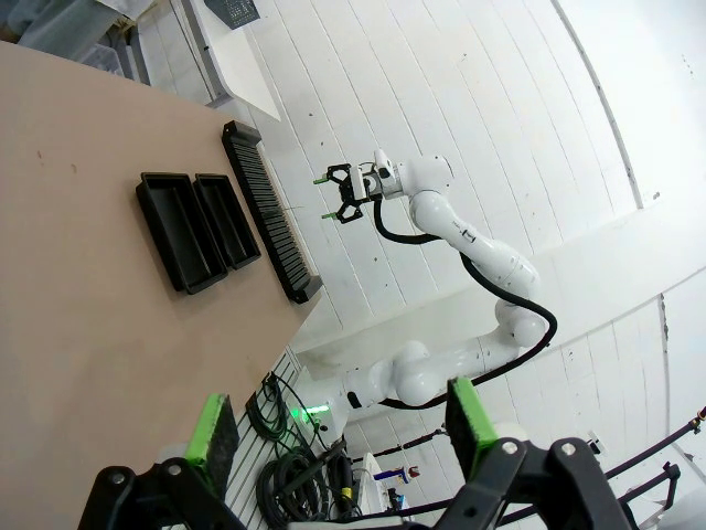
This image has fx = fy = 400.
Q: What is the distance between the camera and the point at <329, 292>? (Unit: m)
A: around 2.26 metres
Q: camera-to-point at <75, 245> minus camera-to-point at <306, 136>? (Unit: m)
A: around -1.75 metres
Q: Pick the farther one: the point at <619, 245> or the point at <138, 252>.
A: the point at <619, 245>
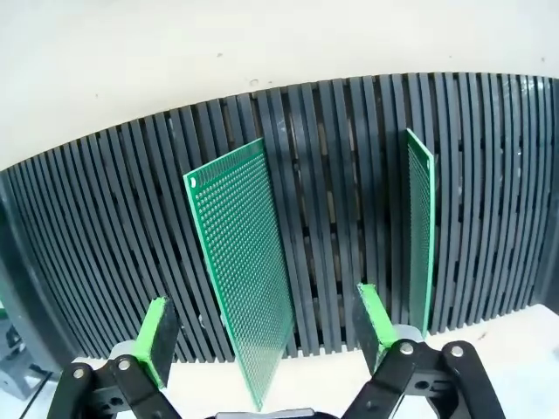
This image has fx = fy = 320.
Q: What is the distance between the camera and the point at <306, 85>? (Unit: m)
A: around 0.15 metres
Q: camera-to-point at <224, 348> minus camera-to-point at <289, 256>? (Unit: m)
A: around 0.03 metres
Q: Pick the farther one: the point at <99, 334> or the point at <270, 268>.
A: the point at <99, 334>
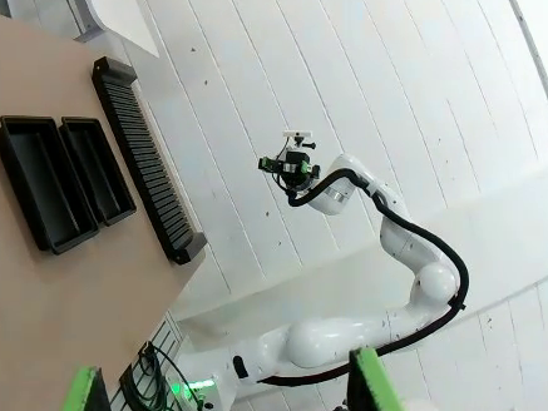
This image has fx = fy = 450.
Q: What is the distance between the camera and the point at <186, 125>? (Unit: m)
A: around 2.17 metres
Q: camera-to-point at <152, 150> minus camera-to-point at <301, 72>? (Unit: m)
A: around -1.06 metres
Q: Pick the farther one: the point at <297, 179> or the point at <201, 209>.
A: the point at <201, 209>
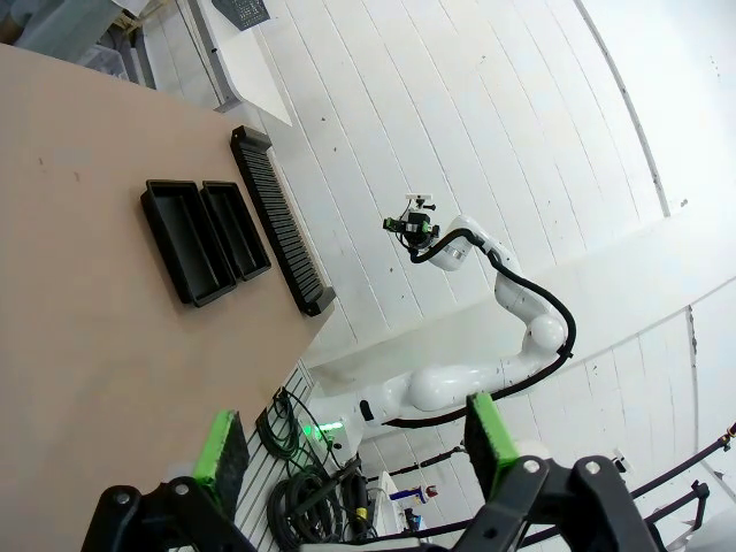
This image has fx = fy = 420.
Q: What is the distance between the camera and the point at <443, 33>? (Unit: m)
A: around 1.93 metres
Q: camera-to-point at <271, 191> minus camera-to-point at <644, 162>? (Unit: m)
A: around -0.91 metres
